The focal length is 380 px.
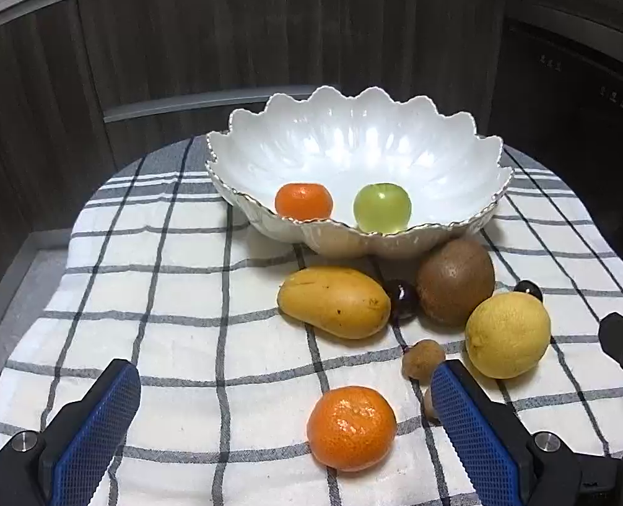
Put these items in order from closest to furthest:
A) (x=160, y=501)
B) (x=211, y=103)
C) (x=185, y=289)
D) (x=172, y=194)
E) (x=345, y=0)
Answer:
(x=160, y=501) → (x=185, y=289) → (x=172, y=194) → (x=345, y=0) → (x=211, y=103)

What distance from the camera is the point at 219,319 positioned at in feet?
0.85

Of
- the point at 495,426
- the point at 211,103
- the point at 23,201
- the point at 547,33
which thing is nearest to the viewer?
the point at 495,426

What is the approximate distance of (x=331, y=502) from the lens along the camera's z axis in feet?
0.54

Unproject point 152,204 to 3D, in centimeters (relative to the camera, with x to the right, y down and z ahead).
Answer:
(-16.6, -5.1, 37.2)

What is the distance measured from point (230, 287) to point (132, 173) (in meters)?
0.25

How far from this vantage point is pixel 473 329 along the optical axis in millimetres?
214

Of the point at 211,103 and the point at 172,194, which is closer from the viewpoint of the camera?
the point at 172,194

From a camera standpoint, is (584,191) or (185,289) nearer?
(185,289)

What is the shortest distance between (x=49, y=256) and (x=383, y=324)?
117.5 centimetres

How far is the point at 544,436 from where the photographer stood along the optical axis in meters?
0.07

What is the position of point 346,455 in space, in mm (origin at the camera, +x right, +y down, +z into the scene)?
(18, 95, 161)

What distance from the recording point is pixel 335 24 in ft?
2.41

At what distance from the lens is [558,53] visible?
0.55 m

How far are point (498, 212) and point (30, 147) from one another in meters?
1.07

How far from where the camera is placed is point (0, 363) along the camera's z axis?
0.71 m

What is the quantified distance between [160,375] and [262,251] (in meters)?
0.14

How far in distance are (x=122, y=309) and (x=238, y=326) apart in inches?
3.69

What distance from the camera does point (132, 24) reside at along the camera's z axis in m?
0.66

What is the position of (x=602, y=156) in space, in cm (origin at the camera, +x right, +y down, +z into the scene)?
(51.2, -16.8, 50.8)

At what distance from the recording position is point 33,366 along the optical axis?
0.21 m

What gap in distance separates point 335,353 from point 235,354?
65 mm
